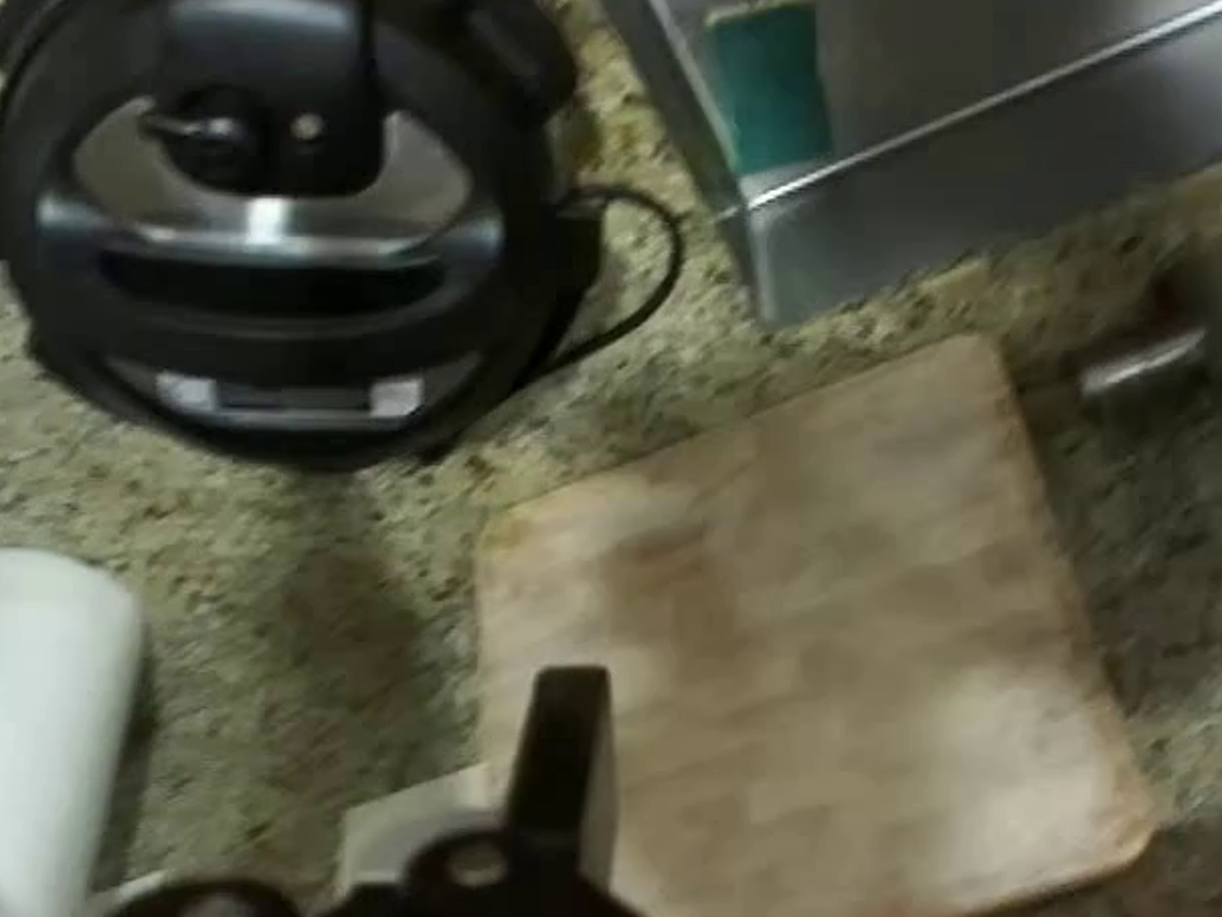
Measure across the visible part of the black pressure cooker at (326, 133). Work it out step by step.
Actual size ≈ 23.9 cm
Edge pixels: (27, 320), (537, 2)
Size in the image = sqrt((537 - 27)^2 + (320 - 2)^2) = 601 px
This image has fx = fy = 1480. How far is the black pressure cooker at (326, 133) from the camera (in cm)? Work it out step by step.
Distance = focal length * actual size / size in the image = 1480 * 23.9 / 601 = 58.9 cm
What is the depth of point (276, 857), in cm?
104.0
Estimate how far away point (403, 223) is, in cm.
58.5
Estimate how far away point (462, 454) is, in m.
1.012
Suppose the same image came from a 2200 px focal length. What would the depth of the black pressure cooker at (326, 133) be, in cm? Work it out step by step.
Distance = focal length * actual size / size in the image = 2200 * 23.9 / 601 = 87.5 cm
